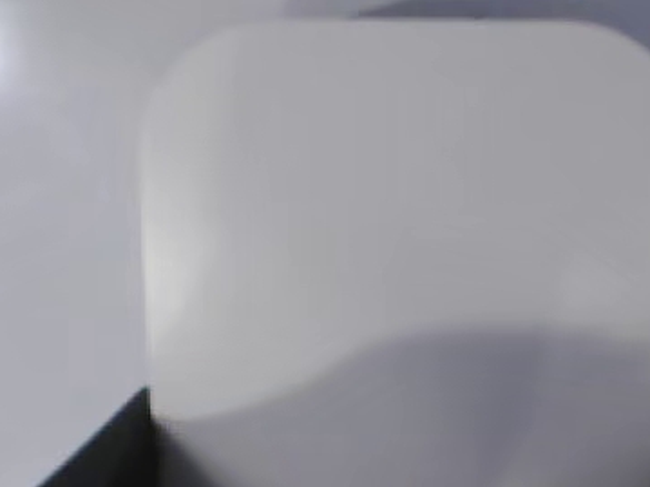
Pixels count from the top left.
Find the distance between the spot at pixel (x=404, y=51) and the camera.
9.6 centimeters
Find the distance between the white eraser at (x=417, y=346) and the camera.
10.0 centimeters
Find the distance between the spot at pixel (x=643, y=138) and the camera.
9.4 centimeters
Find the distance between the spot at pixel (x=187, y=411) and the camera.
10.5 centimeters
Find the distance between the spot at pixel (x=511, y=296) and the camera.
9.8 centimeters
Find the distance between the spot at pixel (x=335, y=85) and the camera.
9.8 centimeters
